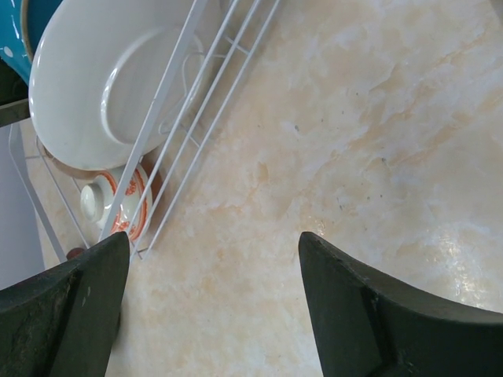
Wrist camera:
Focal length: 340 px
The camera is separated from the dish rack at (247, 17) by thirty-four centimetres.
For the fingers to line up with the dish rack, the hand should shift three centimetres to the right.
